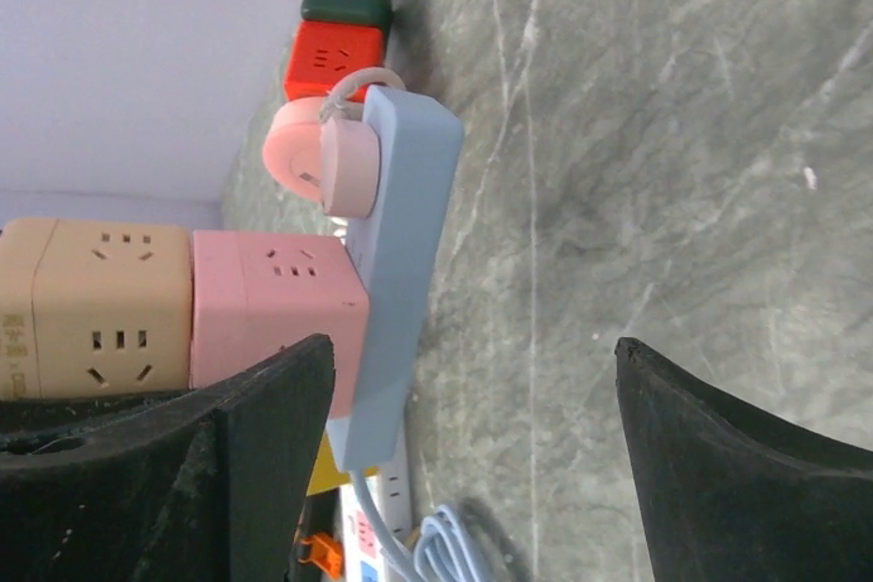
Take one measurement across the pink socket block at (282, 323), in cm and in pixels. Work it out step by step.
True size ≈ 5.8 cm
Opposite edges: (195, 319), (366, 327)
Apparent size = √((366 - 195)² + (327 - 319)²) = 171 px
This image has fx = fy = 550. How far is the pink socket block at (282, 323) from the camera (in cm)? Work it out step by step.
Depth = focal length × true size / apparent size = 550 × 5.8 / 171 = 18.7 cm
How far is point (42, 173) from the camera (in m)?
0.77
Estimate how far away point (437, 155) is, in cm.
19.2
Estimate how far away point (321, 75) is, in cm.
37.4
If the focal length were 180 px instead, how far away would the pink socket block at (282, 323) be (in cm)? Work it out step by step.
Depth = focal length × true size / apparent size = 180 × 5.8 / 171 = 6.1 cm
